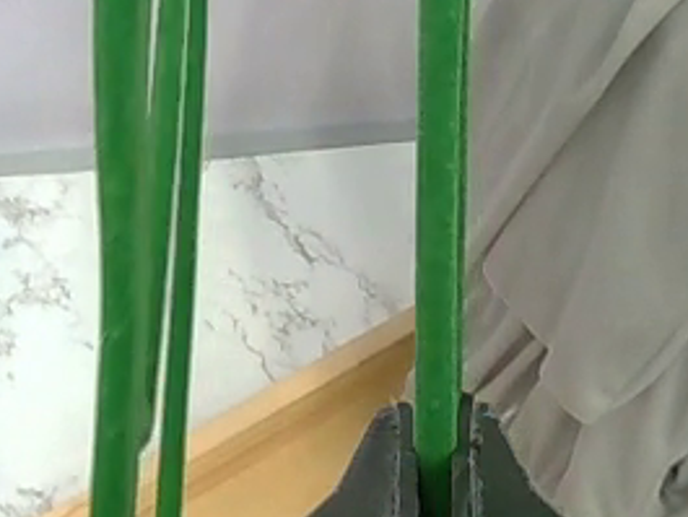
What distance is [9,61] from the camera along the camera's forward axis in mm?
694

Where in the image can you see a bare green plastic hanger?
(442, 68)

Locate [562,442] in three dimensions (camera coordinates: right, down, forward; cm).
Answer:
(9.2, 7.7, 41.8)

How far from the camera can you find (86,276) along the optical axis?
2.254ft

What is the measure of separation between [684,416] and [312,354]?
1.085 feet

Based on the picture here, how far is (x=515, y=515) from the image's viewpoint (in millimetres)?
99

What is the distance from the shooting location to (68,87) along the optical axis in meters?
0.72

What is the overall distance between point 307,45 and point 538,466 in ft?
1.28

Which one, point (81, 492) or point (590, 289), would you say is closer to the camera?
point (590, 289)

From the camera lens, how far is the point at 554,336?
1.218 ft

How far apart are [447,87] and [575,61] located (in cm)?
21.4

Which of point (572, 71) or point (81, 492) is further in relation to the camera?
point (81, 492)

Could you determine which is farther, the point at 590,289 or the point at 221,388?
the point at 221,388

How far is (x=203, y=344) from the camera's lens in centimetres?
66.1

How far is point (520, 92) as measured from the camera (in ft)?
1.21

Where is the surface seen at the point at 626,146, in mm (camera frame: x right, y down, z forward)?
(91, -36, 321)

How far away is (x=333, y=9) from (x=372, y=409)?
0.28 meters

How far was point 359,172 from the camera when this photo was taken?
75.3 cm
